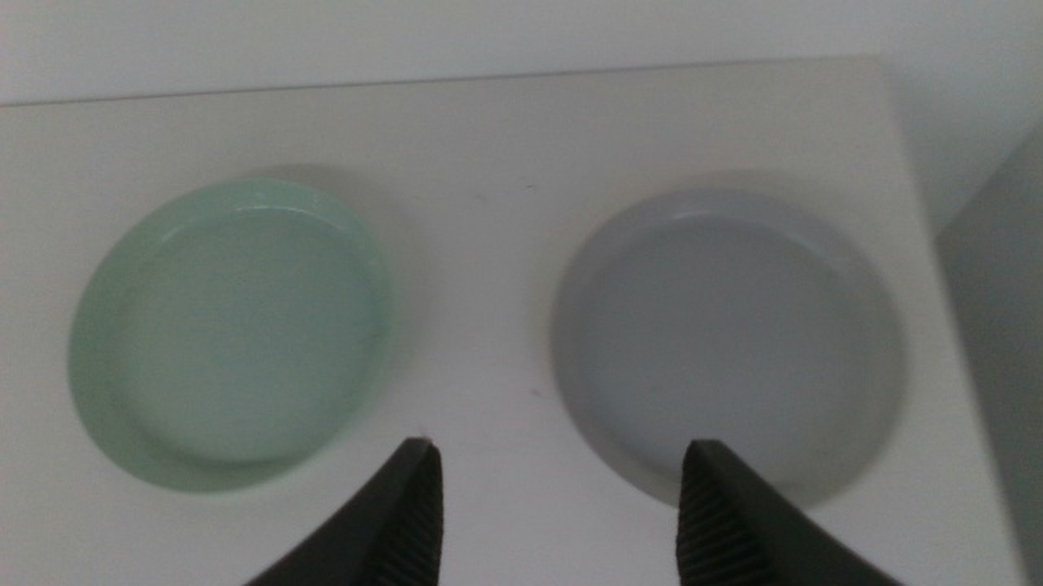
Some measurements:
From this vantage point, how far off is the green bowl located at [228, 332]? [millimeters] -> The green bowl located at [228, 332] sits about 433 mm away.
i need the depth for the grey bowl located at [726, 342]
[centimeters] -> The camera is 41.6 cm from the grey bowl located at [726, 342].
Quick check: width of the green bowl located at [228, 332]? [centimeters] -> About 19.1 cm across.
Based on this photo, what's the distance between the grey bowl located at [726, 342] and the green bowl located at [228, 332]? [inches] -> Just about 11.3 in.
